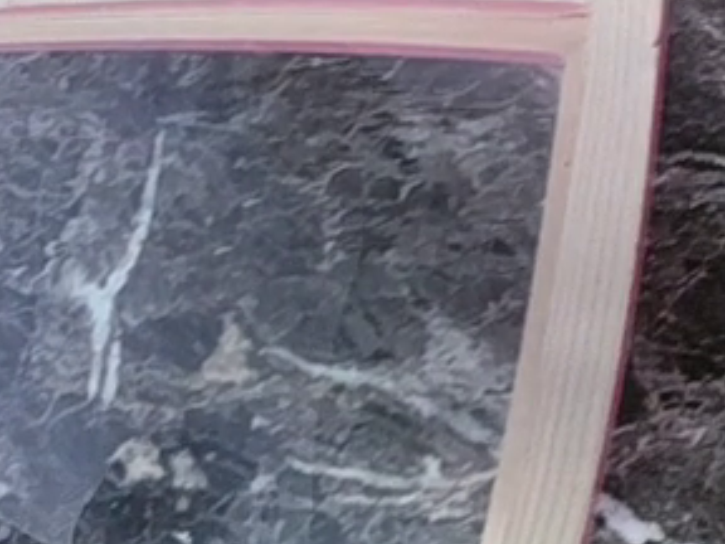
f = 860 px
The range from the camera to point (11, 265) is 23 centimetres.
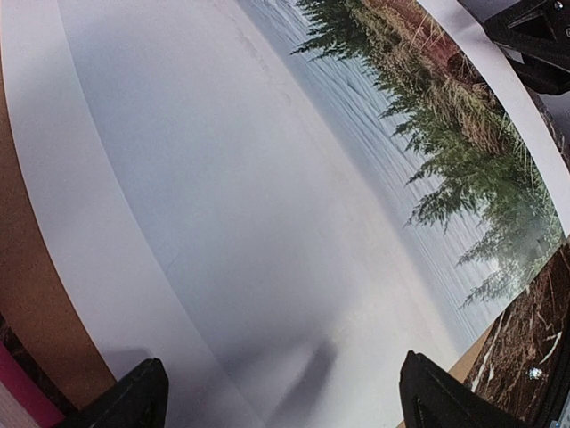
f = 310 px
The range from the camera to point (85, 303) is 9 centimetres.
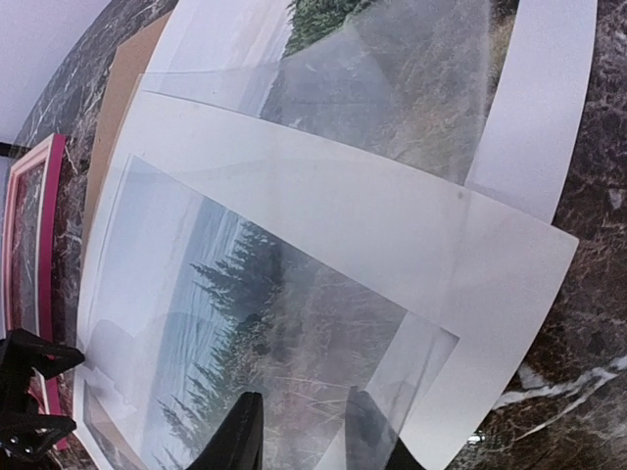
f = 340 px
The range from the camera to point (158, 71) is 23 centimetres.
